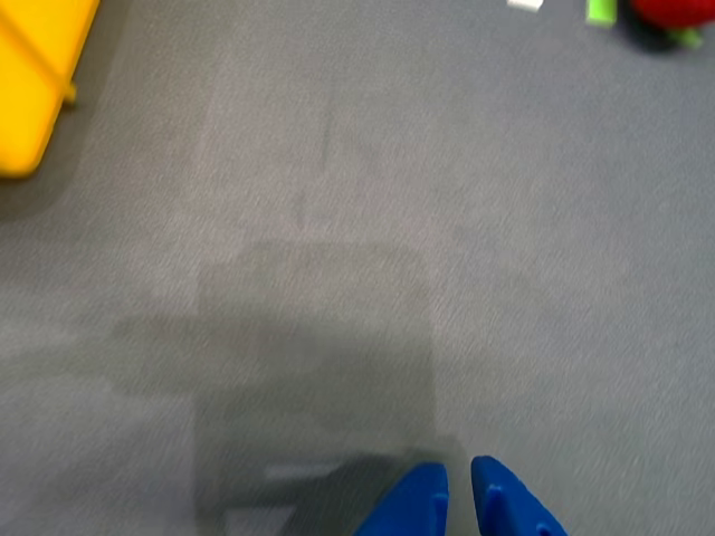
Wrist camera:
| distance camera to pixel [589, 446] | 0.097 m. |
| camera depth of pixel [610, 356] | 0.099 m. |
| the mat at pixel [536, 257] camera depth | 0.100 m. |
